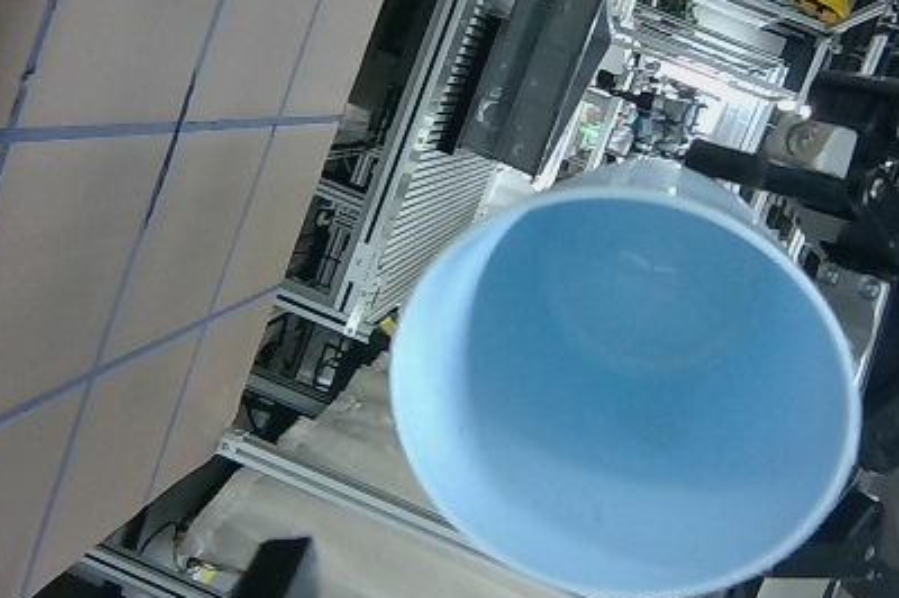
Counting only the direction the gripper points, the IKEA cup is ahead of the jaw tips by 0.117 meters.
